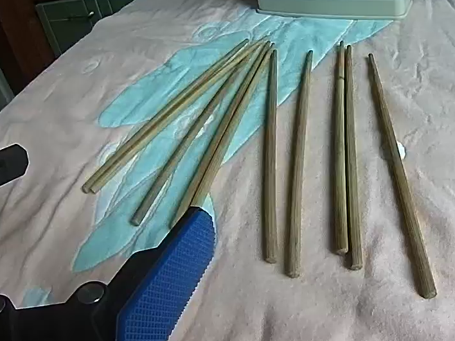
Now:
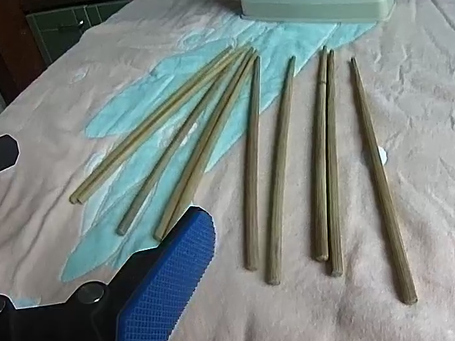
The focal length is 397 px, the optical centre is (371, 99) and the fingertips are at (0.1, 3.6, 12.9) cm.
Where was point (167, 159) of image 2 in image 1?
[183, 150]
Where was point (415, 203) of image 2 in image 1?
[434, 199]
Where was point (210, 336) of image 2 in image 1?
[227, 328]
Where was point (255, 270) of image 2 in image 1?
[274, 262]
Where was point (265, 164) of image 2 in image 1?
[283, 157]
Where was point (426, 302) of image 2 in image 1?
[445, 296]
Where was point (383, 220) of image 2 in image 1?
[402, 215]
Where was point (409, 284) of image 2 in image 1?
[428, 278]
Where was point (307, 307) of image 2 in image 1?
[326, 300]
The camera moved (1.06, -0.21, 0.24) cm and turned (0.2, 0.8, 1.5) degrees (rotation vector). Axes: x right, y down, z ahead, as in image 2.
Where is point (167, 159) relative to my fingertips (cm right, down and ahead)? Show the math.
Match in image 1: (183, 150)
Lens distortion: too large to triangulate
Estimated depth ≈ 28.6 cm
Right of the camera ≈ -16.4 cm
Down from the camera ≈ 4.9 cm
Offset = (right, down, depth) - fingertips = (-16.4, 4.9, 28.6) - (0.1, 3.6, 12.9) = (-16.5, 1.3, 15.7) cm
Between the fingers? no
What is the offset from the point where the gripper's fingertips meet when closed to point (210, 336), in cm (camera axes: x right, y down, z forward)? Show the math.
Match in image 1: (227, 328)
Lens distortion: too large to triangulate
Estimated depth ≈ 17.3 cm
Right of the camera ≈ -8.7 cm
Down from the camera ≈ 12.8 cm
Offset = (right, down, depth) - fingertips = (-8.7, 12.8, 17.3) - (0.1, 3.6, 12.9) = (-8.8, 9.2, 4.4) cm
Between the fingers? no
